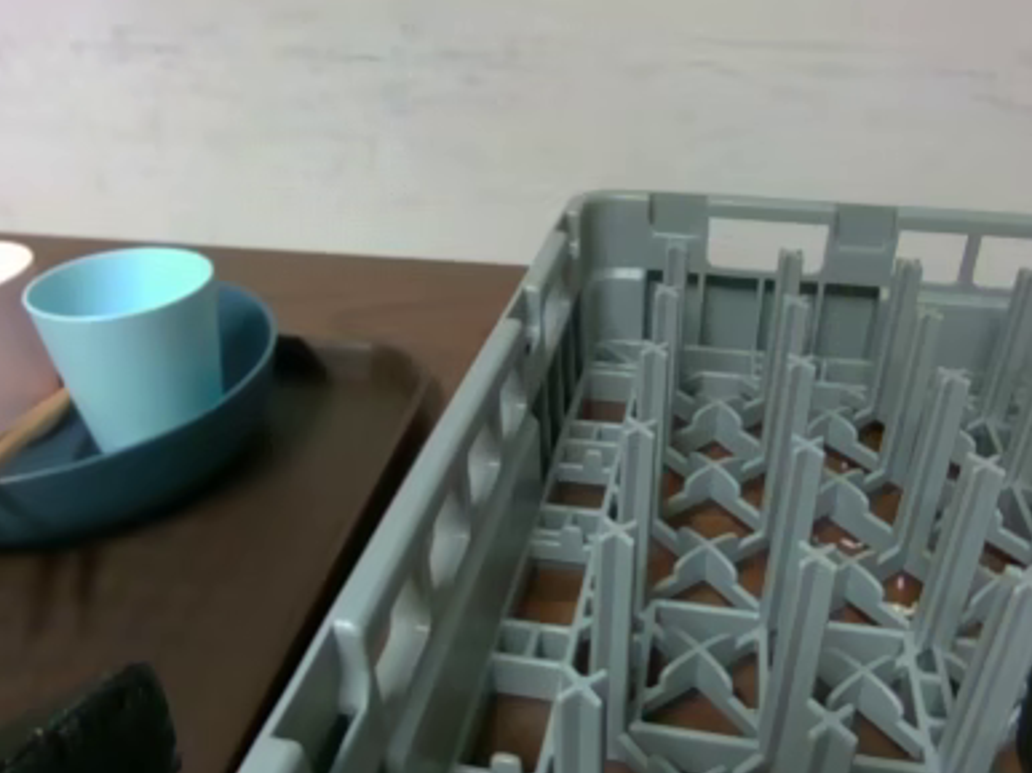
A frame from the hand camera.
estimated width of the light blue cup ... 2.7 inches
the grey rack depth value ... 13.2 inches
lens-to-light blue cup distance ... 14.2 inches
